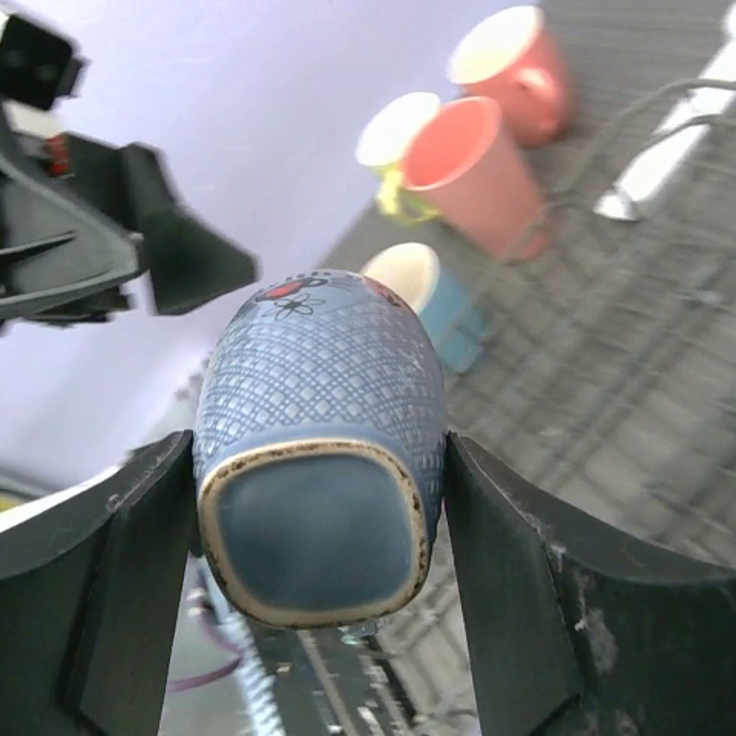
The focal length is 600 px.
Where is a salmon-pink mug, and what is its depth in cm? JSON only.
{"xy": [496, 177], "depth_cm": 44.9}
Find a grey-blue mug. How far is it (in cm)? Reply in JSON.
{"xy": [322, 425], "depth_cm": 10.8}
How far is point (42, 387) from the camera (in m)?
0.762
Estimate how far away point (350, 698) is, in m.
0.449
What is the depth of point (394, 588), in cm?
11.5
